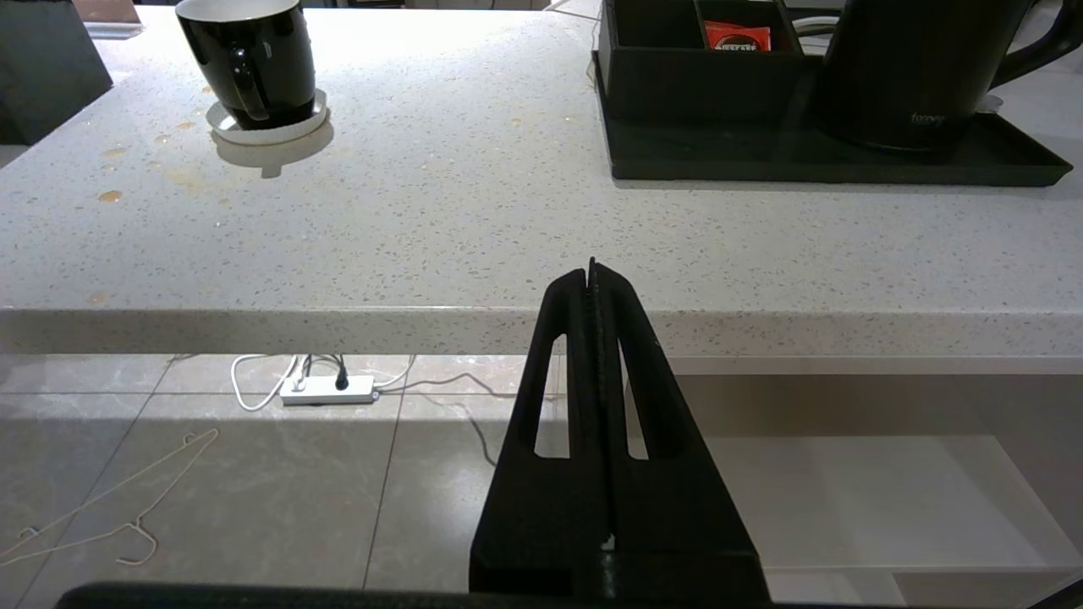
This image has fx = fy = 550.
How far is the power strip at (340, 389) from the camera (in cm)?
129.1
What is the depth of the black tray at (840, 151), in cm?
43.0
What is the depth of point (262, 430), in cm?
122.1
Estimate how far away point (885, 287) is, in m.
0.320
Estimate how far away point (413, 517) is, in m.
1.089
